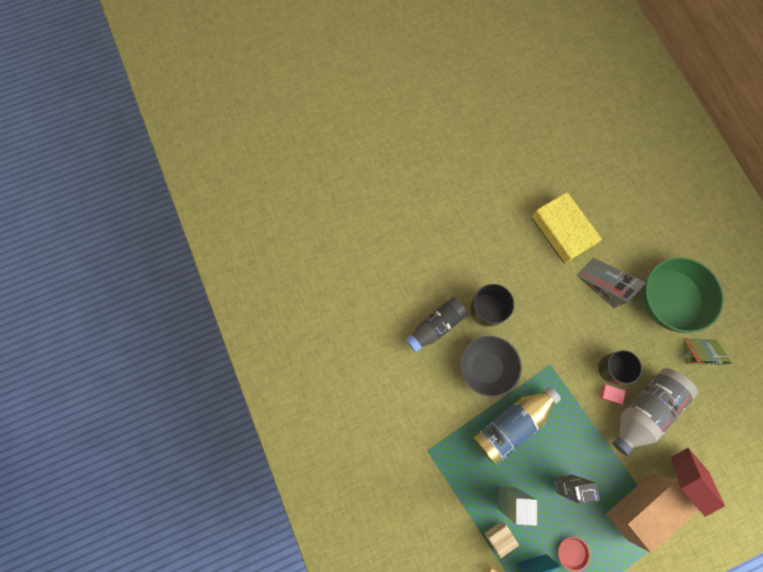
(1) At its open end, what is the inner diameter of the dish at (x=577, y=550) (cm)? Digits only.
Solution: 5
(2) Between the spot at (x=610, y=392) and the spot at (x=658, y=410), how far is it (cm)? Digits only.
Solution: 8
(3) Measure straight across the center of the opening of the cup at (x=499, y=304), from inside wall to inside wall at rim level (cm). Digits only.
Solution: 7
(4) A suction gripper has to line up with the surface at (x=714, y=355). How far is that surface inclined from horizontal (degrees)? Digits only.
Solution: 39
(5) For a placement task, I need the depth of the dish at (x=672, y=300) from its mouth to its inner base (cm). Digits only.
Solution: 4
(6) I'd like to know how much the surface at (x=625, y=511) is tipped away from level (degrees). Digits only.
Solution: 90
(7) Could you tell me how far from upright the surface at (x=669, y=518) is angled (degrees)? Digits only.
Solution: 90
